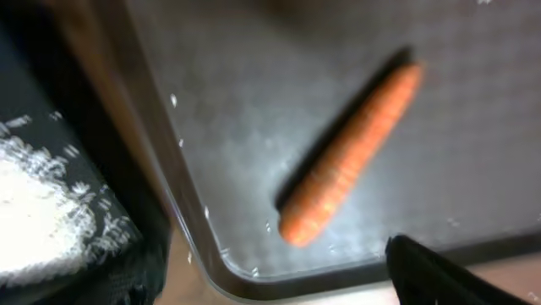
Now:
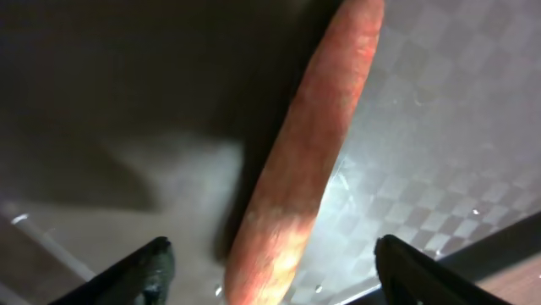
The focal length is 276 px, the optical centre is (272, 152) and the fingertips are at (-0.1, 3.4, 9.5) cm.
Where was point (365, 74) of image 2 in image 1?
[390, 129]
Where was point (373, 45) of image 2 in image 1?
[400, 109]
